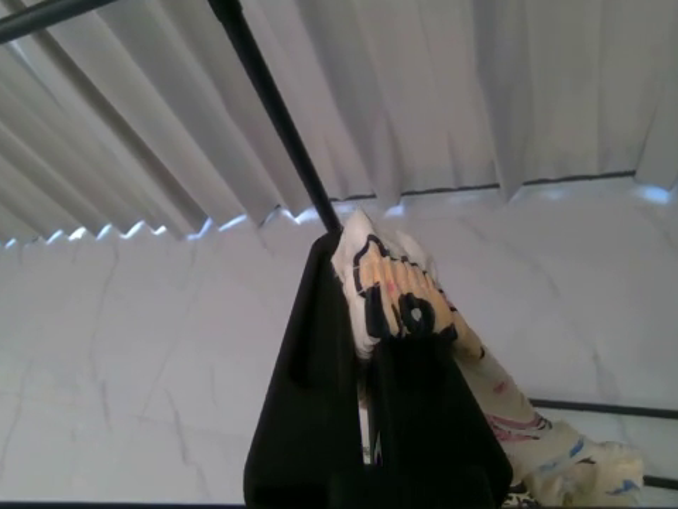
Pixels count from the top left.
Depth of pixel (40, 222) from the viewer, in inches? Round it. 91 inches
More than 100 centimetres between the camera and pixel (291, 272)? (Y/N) Y
